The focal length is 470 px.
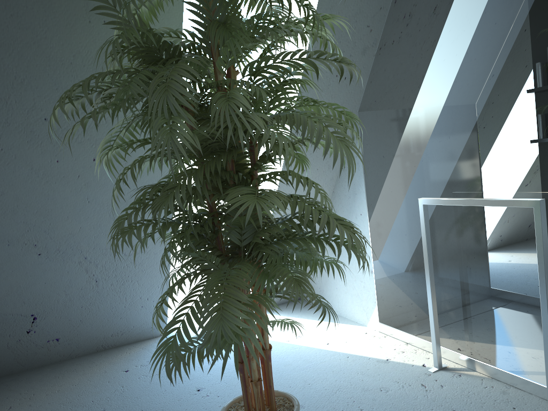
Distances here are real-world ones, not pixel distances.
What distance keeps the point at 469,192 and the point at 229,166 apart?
4.00 ft

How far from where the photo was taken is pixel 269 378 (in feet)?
5.39

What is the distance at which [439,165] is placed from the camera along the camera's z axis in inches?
91.7

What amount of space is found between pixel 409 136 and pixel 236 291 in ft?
5.23

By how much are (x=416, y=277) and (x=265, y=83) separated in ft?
4.92

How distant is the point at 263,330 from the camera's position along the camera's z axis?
1.63 m

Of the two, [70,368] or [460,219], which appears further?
[70,368]

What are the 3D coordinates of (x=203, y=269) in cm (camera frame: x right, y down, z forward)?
(-24, 22, 163)

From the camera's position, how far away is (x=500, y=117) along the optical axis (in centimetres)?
199

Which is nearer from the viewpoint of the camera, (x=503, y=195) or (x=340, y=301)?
(x=503, y=195)

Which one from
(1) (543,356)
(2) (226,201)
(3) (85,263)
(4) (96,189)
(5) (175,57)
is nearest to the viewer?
(2) (226,201)

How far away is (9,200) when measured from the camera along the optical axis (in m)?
2.24

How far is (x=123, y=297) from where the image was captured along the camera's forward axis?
298cm

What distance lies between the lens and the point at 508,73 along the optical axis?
1929mm

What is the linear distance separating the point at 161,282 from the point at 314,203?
1880 millimetres

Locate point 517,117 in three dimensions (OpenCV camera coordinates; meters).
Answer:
(0.98, -0.36, 1.92)

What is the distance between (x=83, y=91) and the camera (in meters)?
1.43

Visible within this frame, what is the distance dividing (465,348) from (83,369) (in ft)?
7.27

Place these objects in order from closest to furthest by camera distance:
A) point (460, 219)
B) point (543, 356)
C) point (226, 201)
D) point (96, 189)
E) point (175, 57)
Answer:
point (226, 201)
point (175, 57)
point (543, 356)
point (460, 219)
point (96, 189)

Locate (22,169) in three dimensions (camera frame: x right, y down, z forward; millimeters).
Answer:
(-1155, -163, 2176)

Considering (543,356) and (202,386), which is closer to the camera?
(543,356)

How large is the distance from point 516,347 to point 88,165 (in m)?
2.14

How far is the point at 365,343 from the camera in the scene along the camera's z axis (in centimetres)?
281
